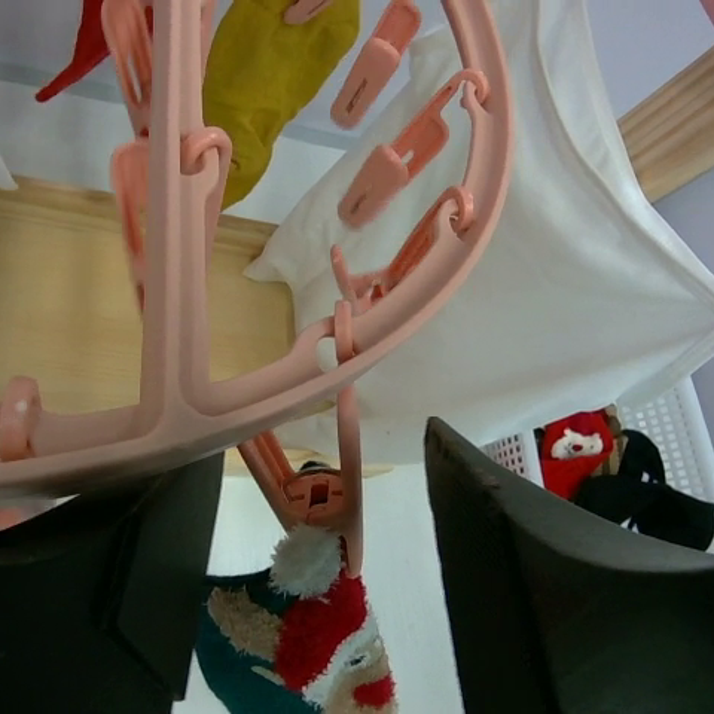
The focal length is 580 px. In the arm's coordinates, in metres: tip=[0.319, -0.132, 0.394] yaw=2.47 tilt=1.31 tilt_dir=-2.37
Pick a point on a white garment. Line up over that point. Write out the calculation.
White garment: pixel (589, 308)
Spot straight below the gripper: (129, 551)
Offset right in the image ≈ 0.180 m
Offset up in the image ≈ 0.102 m
Image right, in the arm's axes = (cos(yaw), sin(yaw)) = (cos(2.47), sin(2.47)) = (-0.783, 0.622)
Image up, in the arm's axes = (-sin(yaw), cos(yaw)) = (-0.622, -0.783)
Move = offset right · image right + offset up · image up = 0.180 · (-0.783, 0.622) + 0.102 · (-0.622, -0.783) = (-0.204, 0.032) m
Target = tip + move = (0.319, -0.132) + (-0.204, 0.032) = (0.115, -0.100) m
Distance to move = √((-0.204)² + 0.032²) = 0.206 m
Lined up to begin with (within 0.02 m)? 0.206 ≥ 0.02, so no
